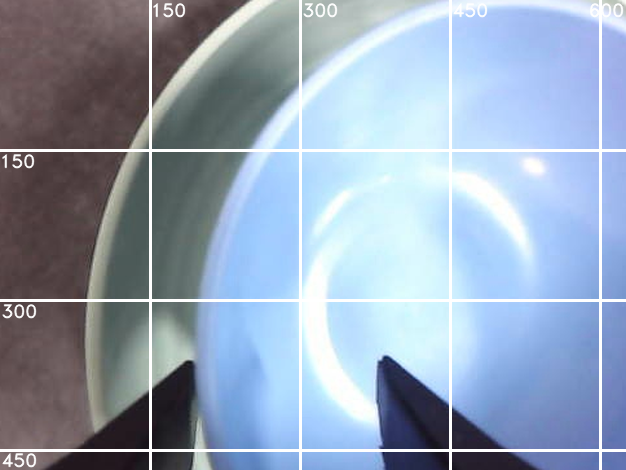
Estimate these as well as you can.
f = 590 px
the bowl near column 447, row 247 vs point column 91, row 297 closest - point column 91, row 297
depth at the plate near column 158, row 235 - 14.3 cm
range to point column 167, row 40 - 15.7 cm
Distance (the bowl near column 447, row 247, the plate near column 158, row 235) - 8.0 cm
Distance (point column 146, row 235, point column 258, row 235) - 2.8 cm
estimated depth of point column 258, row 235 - 13.0 cm
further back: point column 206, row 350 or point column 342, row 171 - point column 342, row 171
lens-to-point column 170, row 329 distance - 14.7 cm
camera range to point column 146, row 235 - 13.8 cm
